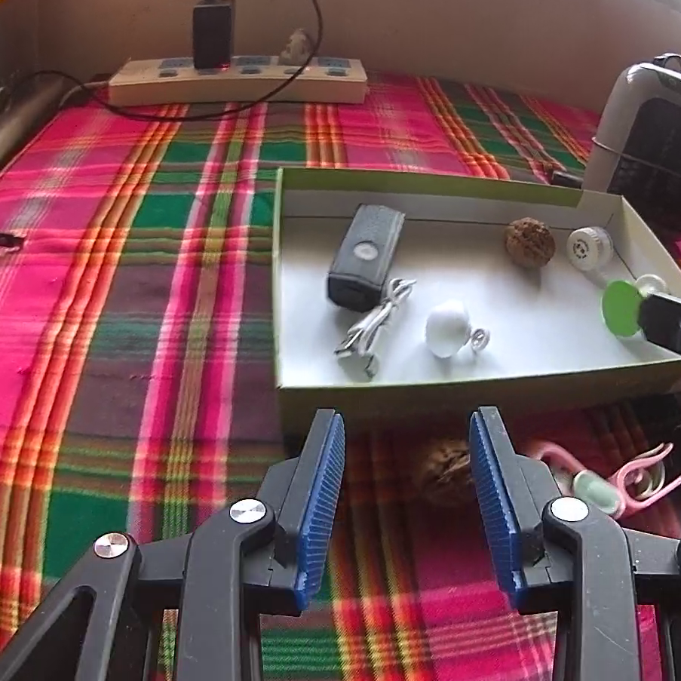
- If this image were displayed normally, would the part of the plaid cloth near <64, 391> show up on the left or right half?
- left
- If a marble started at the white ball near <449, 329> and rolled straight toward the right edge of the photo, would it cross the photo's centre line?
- no
